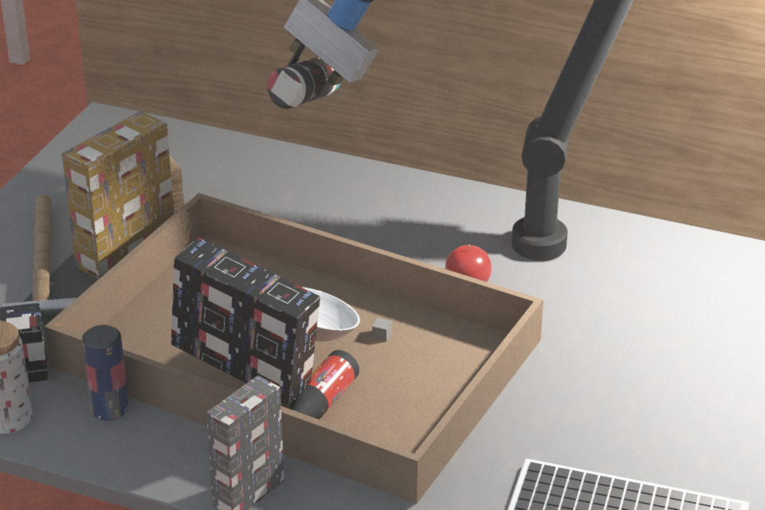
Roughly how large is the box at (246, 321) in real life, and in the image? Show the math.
Actual span ≈ 21.2 cm
Edges: (173, 286), (313, 354)
Span in pixels = √((313 - 173)² + (354 - 286)²) = 156 px
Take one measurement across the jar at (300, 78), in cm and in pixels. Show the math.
Actual span ≈ 6.1 cm
Edges: (295, 63), (308, 101)
Span in pixels = √((308 - 295)² + (101 - 63)²) = 40 px
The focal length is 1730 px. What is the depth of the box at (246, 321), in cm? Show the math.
Depth = focal length × actual span / span in pixels = 1730 × 21.2 / 156 = 235.1 cm
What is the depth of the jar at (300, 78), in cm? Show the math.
Depth = focal length × actual span / span in pixels = 1730 × 6.1 / 40 = 263.8 cm
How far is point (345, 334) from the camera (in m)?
2.468
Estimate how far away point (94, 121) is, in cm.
308.7
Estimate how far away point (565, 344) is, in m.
2.561
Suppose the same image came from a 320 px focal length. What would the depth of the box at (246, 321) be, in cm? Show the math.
Depth = focal length × actual span / span in pixels = 320 × 21.2 / 156 = 43.5 cm
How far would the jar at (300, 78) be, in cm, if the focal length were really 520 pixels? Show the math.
Depth = focal length × actual span / span in pixels = 520 × 6.1 / 40 = 79.3 cm
